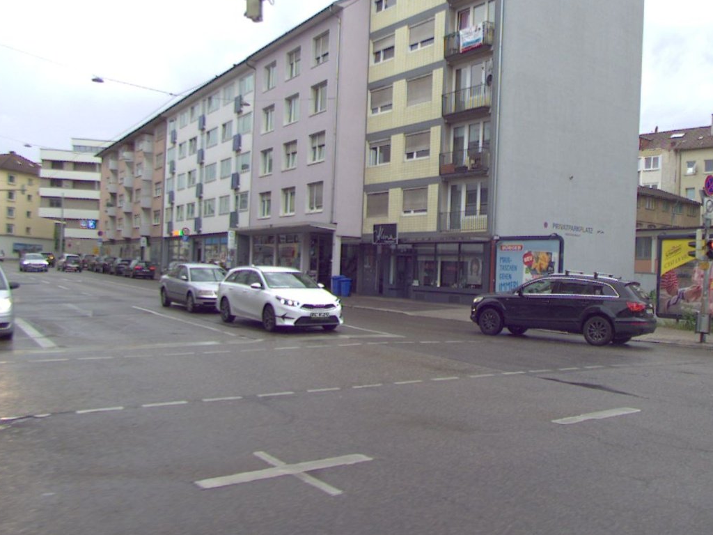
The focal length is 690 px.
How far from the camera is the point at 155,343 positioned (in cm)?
1429

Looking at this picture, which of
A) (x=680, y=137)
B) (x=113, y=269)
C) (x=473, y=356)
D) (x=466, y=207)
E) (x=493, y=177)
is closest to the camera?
(x=473, y=356)

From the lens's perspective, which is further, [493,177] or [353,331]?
[493,177]

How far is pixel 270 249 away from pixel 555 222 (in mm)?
22688

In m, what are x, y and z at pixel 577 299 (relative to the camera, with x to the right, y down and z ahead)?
(5.54, 0.78, 16.96)

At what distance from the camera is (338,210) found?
38.1 m

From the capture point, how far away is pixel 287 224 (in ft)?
131

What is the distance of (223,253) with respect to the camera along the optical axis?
54781mm

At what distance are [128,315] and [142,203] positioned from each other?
54443 millimetres

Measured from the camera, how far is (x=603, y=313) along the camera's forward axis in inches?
666

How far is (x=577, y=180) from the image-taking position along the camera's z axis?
111 feet

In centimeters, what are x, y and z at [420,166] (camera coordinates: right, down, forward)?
(330, -494, 3491)

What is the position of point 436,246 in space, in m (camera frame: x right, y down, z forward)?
(3.95, -1.01, 33.67)

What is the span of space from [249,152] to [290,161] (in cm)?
682

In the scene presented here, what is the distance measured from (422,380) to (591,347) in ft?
24.3

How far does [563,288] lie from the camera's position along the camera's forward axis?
1757 cm

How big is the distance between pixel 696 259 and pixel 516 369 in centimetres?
1552

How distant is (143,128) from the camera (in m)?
74.8

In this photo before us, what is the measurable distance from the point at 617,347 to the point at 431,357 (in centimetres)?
586

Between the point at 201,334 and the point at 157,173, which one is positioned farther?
the point at 157,173

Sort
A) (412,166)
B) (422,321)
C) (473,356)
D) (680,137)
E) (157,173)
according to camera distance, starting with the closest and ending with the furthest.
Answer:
(473,356)
(422,321)
(412,166)
(157,173)
(680,137)

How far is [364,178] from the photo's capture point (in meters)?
38.8

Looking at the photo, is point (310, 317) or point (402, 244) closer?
point (310, 317)
